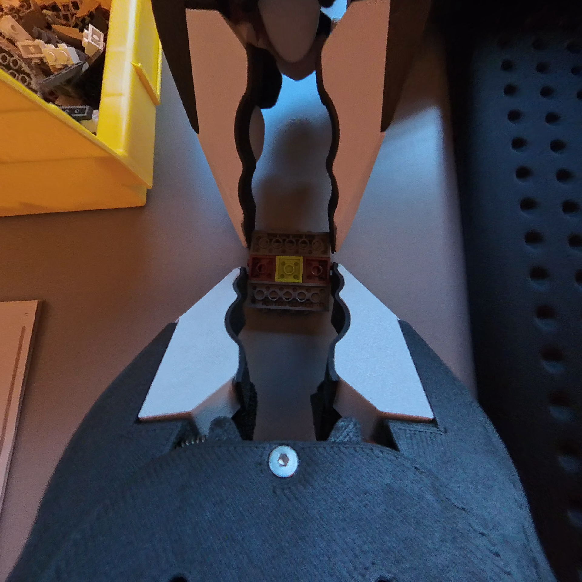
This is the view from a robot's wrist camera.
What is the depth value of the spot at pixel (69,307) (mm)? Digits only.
152
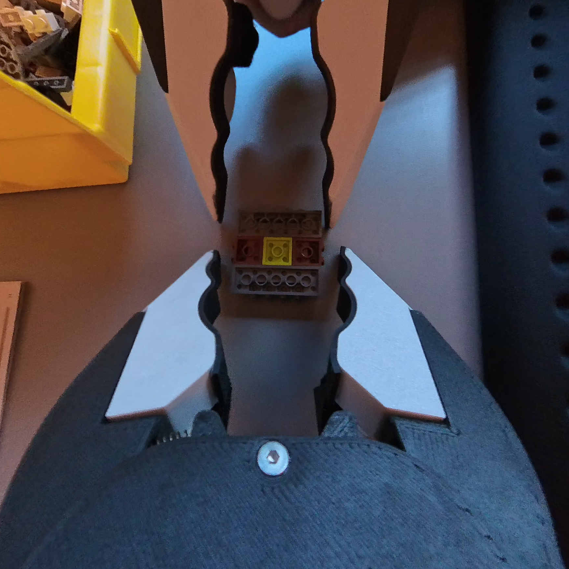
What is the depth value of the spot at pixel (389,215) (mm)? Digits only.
157
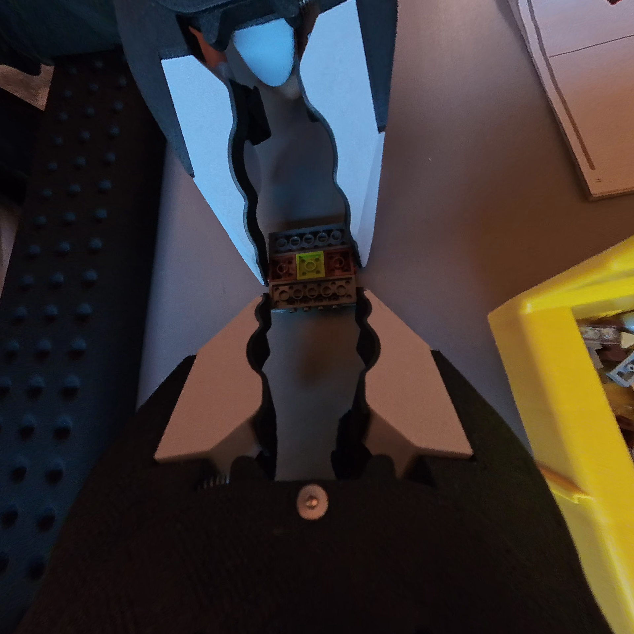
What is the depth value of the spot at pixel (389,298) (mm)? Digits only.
152
